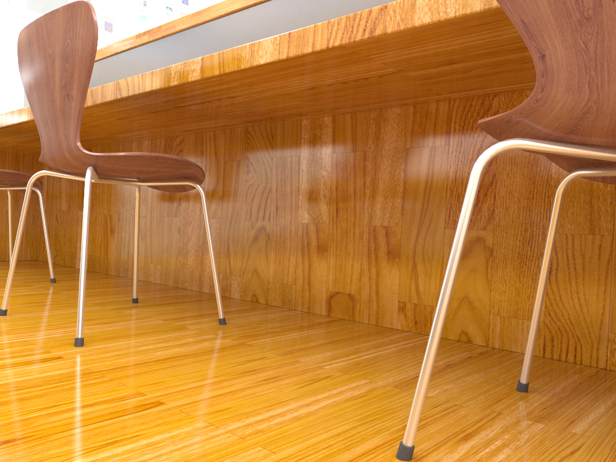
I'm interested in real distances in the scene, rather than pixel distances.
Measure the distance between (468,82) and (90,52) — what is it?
761mm

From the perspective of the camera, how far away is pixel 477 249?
120cm

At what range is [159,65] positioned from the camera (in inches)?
84.3

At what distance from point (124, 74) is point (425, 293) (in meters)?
1.72

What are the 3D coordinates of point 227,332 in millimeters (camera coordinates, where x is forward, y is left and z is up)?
(1223, 184, -232)

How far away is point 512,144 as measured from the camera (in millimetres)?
571

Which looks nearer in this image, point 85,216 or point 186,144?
point 85,216

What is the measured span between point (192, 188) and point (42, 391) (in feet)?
2.30

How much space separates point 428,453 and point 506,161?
0.74 metres

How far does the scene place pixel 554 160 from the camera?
2.60 ft

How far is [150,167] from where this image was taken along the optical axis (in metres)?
1.19

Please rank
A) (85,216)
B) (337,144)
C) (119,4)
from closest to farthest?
(85,216), (337,144), (119,4)

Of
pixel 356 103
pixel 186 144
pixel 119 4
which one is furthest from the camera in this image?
pixel 119 4

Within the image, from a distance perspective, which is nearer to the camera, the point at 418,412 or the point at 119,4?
the point at 418,412

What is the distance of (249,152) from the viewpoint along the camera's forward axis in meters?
1.71

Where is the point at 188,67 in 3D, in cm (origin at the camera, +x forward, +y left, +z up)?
(118, 26, 36)

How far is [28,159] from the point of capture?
274cm

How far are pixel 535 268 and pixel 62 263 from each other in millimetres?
2233

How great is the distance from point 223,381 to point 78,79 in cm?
69

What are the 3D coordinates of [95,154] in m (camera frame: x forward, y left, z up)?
(1.11, 0.44, 0.16)

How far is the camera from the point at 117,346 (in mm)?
1048

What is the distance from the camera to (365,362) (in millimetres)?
1006

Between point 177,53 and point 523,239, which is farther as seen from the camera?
point 177,53
